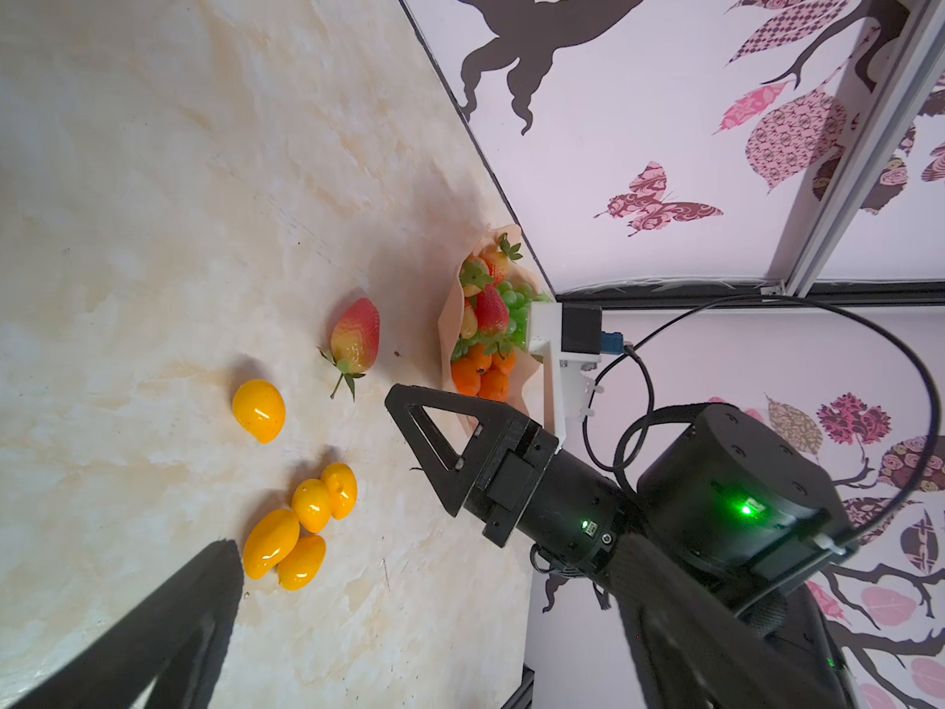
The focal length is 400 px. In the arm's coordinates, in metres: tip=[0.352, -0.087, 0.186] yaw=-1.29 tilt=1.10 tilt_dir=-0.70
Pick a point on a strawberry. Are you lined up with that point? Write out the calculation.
Strawberry: pixel (353, 355)
Where the gripper would land if lowered vertically: (110, 467)
Error right in the image ≈ 0.142 m
Error up in the image ≈ 0.050 m
Image right, in the arm's axes = (cos(yaw), sin(yaw)) = (cos(-1.29), sin(-1.29)) = (0.277, -0.961)
Image up, in the arm's axes = (-sin(yaw), cos(yaw)) = (0.961, 0.277)
Move = error right * image right + error up * image up = 0.142 * (0.277, -0.961) + 0.050 * (0.961, 0.277) = (0.087, -0.123) m
Goal = tip + move = (0.352, -0.087) + (0.087, -0.123) = (0.439, -0.210) m
Distance to move = sqrt(0.087^2 + (-0.123)^2) = 0.151 m
Lined up (within 0.02 m)? 0.151 >= 0.02, so no
